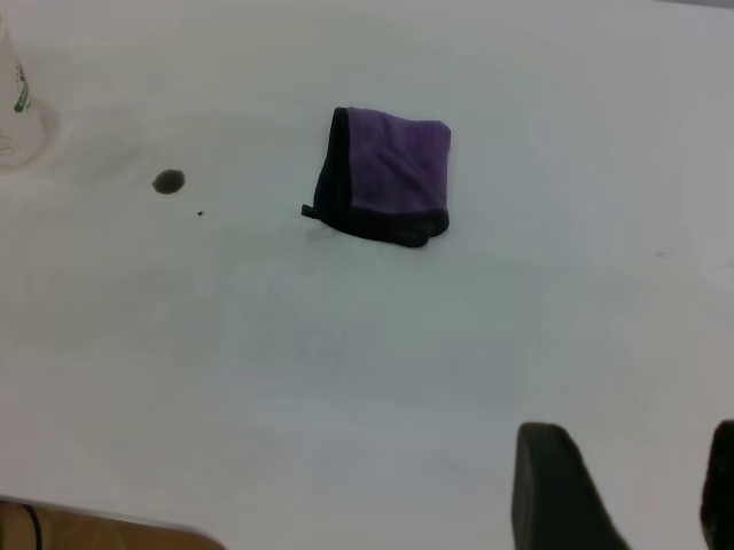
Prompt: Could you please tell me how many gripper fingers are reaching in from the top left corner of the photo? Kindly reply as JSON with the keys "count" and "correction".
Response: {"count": 2, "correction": "The two gripper fingers are at the bottom right, not the top left."}

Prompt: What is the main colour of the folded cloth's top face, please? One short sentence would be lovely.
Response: The top face of the folded cloth is purple.

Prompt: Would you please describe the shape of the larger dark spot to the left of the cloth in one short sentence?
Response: The larger dark spot is roughly oval.

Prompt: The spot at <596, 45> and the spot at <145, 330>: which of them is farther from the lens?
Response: the spot at <596, 45>

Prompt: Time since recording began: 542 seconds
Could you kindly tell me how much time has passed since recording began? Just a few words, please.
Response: 542 seconds

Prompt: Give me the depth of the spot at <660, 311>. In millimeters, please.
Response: 535 mm

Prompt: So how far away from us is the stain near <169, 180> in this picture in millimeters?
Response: 597 mm

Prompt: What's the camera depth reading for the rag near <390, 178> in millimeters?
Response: 585 mm

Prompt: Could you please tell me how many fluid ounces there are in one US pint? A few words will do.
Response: 16 US fluid ounces

